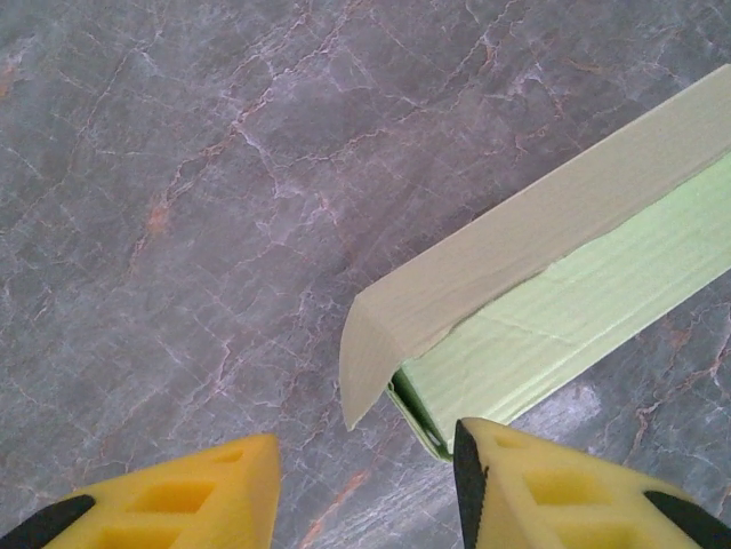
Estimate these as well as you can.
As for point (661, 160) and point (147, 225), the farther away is point (147, 225).
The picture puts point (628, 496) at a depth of 6.1 centimetres.
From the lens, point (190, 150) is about 22.8 centimetres away.
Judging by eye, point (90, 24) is 22.5 centimetres from the camera.
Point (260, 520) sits 7.9 centimetres from the camera.
